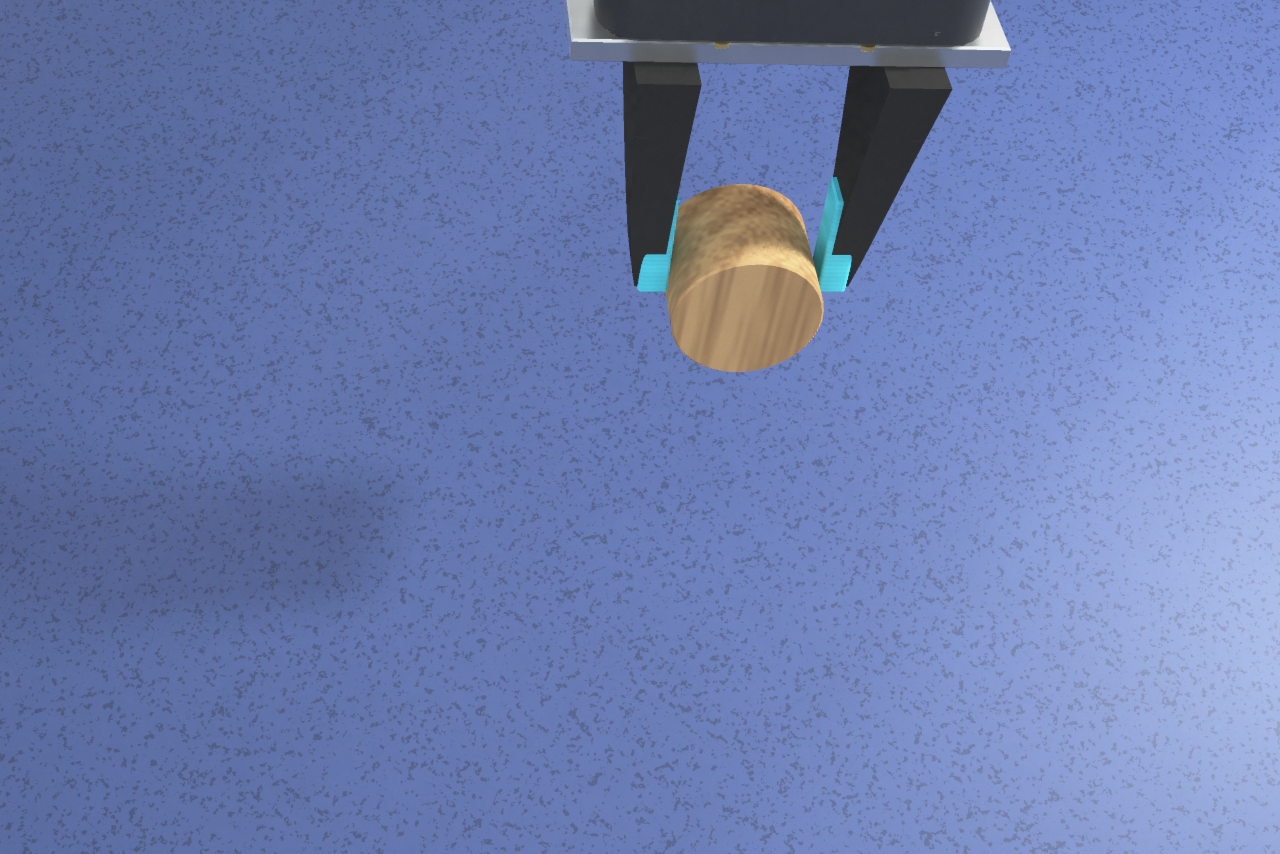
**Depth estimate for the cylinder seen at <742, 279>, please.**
43.0 cm.

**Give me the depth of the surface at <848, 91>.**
42.2 cm.

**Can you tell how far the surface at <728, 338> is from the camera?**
44.6 cm.

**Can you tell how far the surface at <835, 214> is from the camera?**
43.1 cm.

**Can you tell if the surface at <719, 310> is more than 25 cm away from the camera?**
Yes.

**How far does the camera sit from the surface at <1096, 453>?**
55.0 cm.

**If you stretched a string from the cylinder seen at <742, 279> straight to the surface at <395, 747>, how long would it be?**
17.7 cm.

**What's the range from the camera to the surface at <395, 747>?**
49.6 cm.

